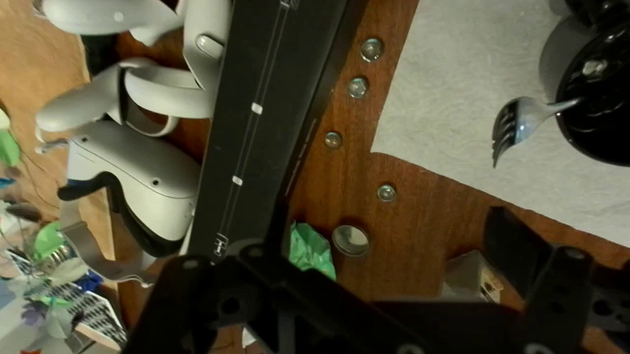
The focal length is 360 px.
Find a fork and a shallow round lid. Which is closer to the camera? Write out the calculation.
Fork: at (523, 120), depth: about 18.0 cm
Shallow round lid: at (350, 241), depth: about 41.4 cm
Compare the depths: 18.0 < 41.4
Closer to the camera: fork
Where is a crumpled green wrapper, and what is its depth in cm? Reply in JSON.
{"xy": [311, 248], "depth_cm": 41.7}
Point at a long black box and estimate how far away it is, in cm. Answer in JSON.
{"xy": [256, 112], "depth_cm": 30.6}
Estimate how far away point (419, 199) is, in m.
0.363
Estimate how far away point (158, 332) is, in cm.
8.1
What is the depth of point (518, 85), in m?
0.283
